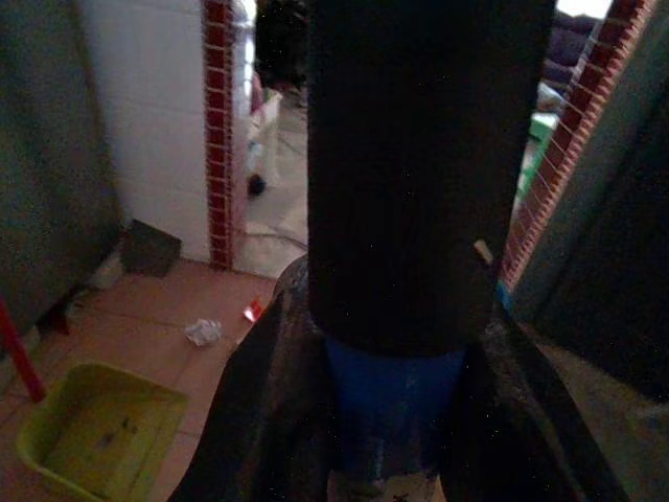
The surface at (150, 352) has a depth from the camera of 102 centimetres.
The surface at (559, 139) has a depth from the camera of 109 centimetres.
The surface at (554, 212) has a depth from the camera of 109 centimetres.
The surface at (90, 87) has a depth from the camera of 101 centimetres.
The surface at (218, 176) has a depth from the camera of 114 centimetres.
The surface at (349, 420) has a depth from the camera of 7 centimetres.
